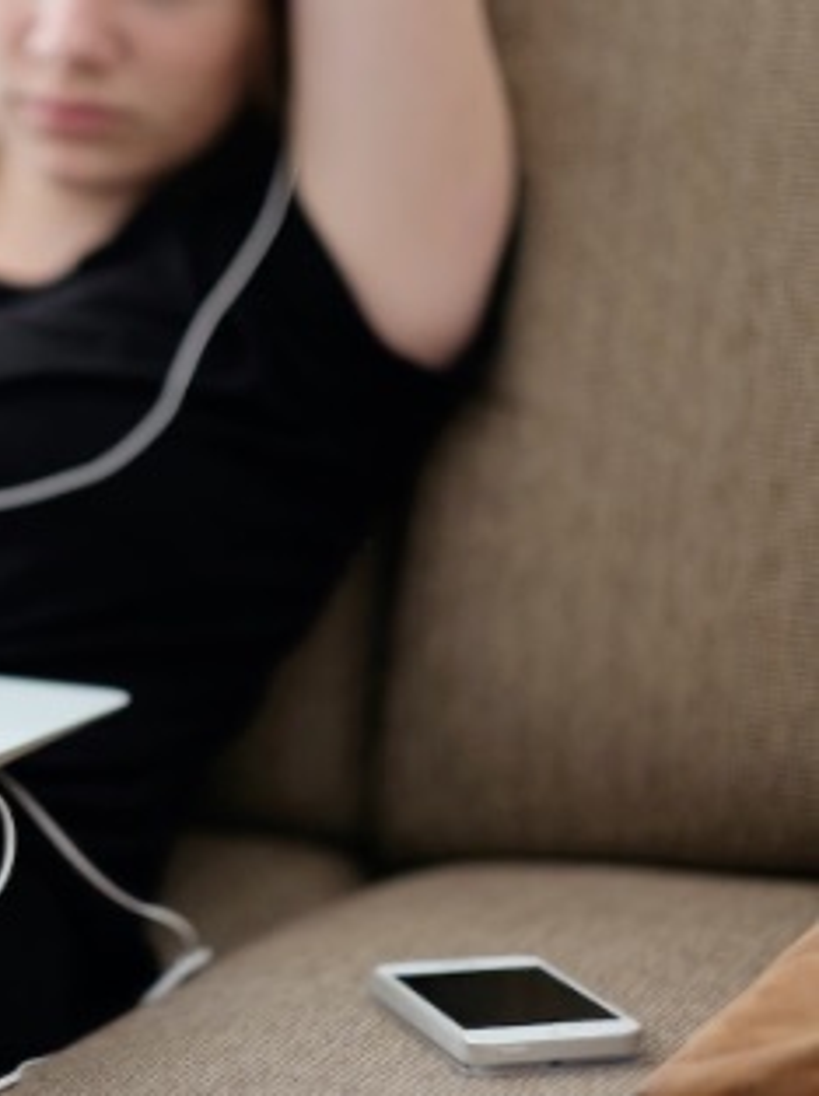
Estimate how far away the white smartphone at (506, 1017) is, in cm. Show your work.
Edge pixels: (371, 975), (639, 1051)
Physical size across the line of sight ≈ 9.8 cm
Size in pixels = √((639 - 371)² + (1051 - 975)²) = 279 px
Focal length ≈ 4050 px
Depth = focal length × physical size / size in pixels = 4050 × 9.8 / 279 = 142.3 cm
